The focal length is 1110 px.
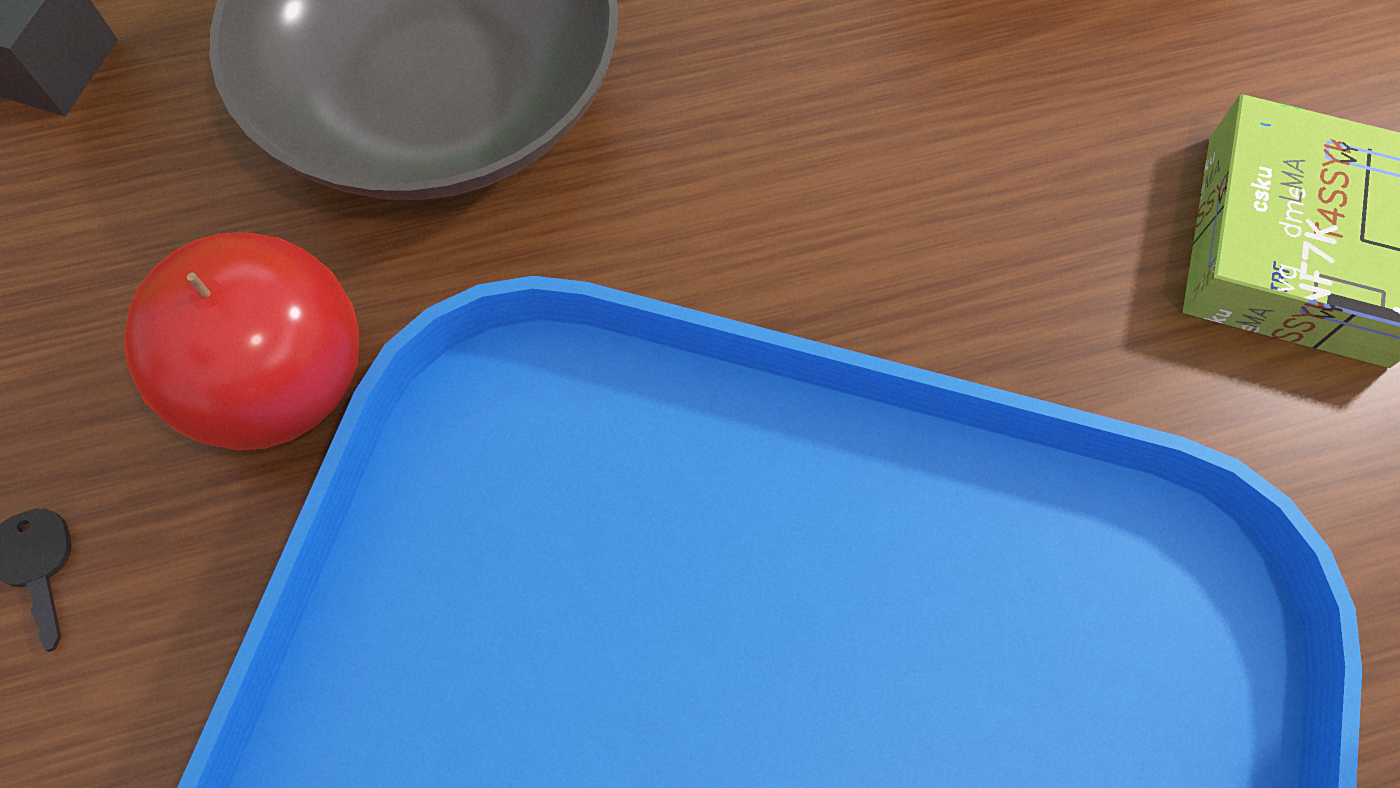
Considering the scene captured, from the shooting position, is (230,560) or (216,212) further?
(216,212)

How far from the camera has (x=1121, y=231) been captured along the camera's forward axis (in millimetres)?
401

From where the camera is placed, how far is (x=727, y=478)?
359 mm

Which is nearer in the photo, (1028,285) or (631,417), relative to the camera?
(631,417)

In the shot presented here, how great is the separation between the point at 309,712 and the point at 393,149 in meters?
0.20

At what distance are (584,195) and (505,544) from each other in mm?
133

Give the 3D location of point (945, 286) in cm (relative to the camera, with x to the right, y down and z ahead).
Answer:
(8.6, -3.8, 39.1)

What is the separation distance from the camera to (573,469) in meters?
0.36

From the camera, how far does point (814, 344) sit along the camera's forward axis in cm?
35.4

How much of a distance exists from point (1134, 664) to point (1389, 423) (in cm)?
12.8

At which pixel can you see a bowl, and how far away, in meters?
(409, 86), 0.418 meters

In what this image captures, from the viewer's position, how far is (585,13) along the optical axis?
1.353 ft

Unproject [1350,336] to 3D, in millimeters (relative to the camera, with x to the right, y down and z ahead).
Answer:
(217, -19, 370)

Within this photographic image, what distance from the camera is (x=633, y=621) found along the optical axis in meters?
0.34

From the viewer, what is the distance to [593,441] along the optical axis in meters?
0.36

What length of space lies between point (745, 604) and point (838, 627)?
29 mm

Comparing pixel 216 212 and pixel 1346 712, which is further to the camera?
pixel 216 212

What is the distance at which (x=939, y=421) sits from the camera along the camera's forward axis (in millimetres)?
368
